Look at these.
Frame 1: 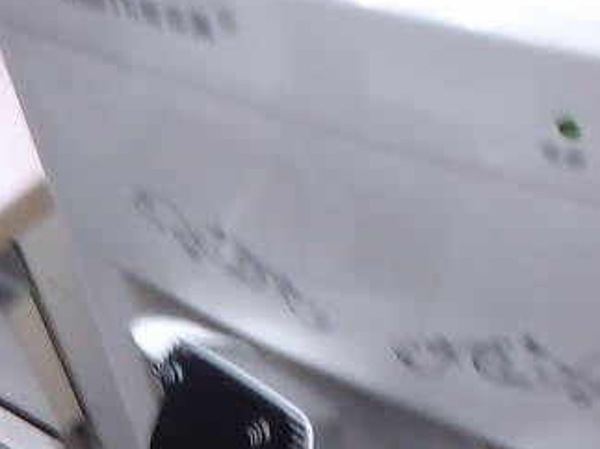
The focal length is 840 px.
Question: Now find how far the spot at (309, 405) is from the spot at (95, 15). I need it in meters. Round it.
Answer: 0.14 metres

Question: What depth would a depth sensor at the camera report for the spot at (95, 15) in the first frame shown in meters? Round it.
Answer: 0.26 metres

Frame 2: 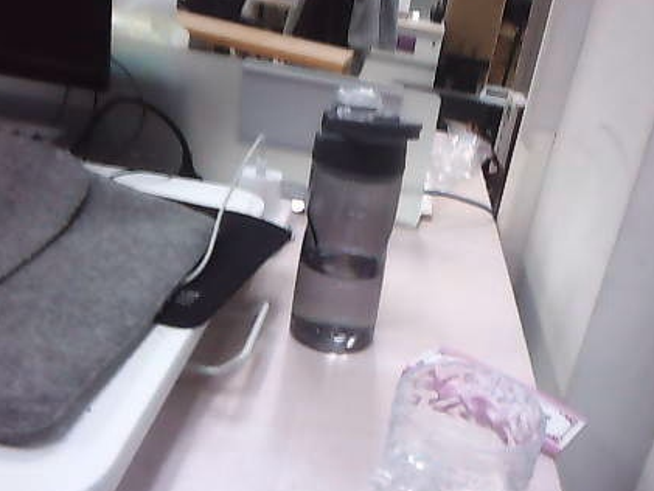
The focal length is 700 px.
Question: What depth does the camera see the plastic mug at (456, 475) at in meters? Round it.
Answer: 0.32 metres

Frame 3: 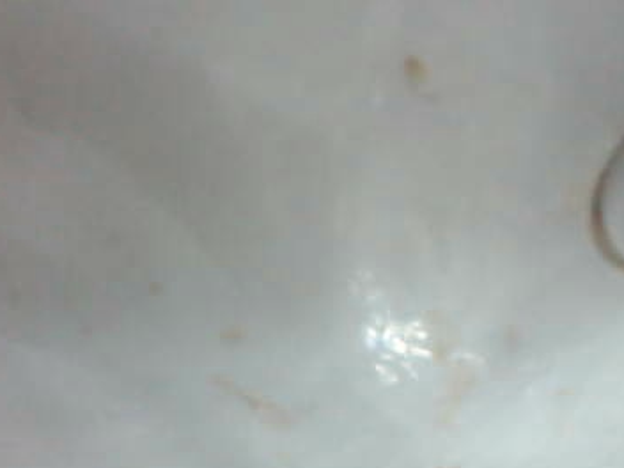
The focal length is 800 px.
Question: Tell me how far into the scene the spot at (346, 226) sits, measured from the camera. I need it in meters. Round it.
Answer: 0.09 metres

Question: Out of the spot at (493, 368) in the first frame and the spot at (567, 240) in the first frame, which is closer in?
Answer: The spot at (567, 240) in the first frame

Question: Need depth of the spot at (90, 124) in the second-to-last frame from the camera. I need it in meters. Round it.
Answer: 0.76 metres

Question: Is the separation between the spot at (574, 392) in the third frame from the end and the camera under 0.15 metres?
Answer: No

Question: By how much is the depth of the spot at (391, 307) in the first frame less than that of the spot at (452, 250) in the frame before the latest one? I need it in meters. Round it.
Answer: 0.54 metres

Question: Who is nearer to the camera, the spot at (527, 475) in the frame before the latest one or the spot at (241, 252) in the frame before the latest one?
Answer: The spot at (527, 475) in the frame before the latest one

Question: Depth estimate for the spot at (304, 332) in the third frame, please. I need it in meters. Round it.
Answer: 0.10 metres

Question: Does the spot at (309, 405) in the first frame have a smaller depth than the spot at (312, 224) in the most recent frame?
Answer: No

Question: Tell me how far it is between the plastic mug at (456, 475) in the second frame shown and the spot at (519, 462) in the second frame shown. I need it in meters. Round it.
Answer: 0.03 metres

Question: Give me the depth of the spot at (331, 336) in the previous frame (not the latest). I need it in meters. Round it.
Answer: 0.56 metres

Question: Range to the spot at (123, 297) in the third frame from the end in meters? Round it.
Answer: 0.36 metres

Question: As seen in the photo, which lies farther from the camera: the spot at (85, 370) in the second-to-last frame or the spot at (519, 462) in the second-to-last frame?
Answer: The spot at (85, 370) in the second-to-last frame

